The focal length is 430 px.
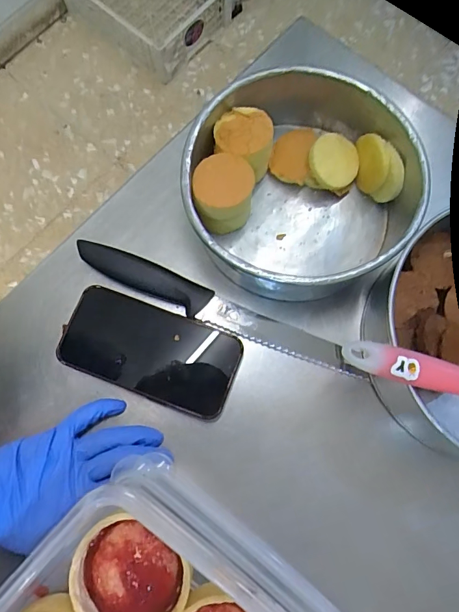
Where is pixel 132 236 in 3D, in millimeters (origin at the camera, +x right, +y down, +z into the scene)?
(-90, -65, 399)

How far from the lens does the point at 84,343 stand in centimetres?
36.0

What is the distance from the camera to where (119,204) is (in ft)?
1.326

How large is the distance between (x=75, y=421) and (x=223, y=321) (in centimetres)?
14.5

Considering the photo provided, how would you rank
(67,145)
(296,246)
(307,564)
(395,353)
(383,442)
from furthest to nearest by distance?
(67,145), (296,246), (383,442), (307,564), (395,353)

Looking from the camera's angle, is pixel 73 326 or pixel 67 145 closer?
pixel 73 326

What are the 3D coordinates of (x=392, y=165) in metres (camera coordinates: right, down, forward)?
(0.137, -0.118, 0.362)

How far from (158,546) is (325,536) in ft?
0.471

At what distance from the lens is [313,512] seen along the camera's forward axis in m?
0.339

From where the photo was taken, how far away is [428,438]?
1.152 feet

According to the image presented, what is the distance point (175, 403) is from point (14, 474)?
0.426 ft

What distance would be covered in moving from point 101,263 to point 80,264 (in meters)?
0.020

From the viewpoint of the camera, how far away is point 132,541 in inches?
10.04

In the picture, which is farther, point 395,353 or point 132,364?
point 132,364

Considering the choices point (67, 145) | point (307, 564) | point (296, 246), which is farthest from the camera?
point (67, 145)

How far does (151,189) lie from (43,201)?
96.7 centimetres

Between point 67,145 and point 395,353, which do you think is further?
point 67,145

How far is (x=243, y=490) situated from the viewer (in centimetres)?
34.7

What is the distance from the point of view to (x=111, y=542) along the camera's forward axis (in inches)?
10.04

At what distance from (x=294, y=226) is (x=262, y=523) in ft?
0.832

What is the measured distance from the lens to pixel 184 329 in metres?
0.365

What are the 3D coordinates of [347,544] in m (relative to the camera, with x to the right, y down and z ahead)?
(0.090, 0.183, 0.328)

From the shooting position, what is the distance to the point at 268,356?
37.1 centimetres
